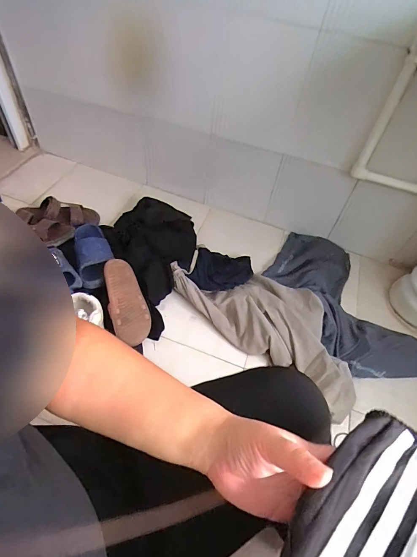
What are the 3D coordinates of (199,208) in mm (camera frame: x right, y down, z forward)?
(-34, -273, 1263)

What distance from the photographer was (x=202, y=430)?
0.28m

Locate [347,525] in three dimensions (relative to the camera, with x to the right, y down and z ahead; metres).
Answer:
(0.147, 0.263, 0.342)

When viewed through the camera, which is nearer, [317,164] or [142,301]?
[142,301]

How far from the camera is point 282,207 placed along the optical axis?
47.83 inches

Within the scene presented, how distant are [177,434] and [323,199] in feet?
3.40

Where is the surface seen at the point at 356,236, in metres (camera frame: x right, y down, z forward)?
(0.547, -0.156, 1.185)

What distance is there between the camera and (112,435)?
307 mm

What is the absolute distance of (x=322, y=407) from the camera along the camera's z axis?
0.41 m

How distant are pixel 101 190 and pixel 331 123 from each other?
0.91 meters

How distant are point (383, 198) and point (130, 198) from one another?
915mm

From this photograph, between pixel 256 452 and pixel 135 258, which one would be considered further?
pixel 135 258

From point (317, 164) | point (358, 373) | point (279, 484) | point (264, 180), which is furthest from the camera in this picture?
point (264, 180)

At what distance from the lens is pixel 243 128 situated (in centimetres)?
113.9

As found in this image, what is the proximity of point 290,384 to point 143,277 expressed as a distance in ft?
2.21

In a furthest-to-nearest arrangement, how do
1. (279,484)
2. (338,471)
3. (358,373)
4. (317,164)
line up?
(317,164) > (358,373) > (279,484) > (338,471)

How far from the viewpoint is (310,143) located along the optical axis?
1.02m

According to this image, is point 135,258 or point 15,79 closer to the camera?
point 135,258

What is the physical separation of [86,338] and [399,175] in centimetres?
102.6

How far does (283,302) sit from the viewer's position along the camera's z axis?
3.074ft

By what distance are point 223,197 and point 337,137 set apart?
1.813 feet

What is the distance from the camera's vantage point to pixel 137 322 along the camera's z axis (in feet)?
2.84

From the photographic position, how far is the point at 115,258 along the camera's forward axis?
96.8 cm
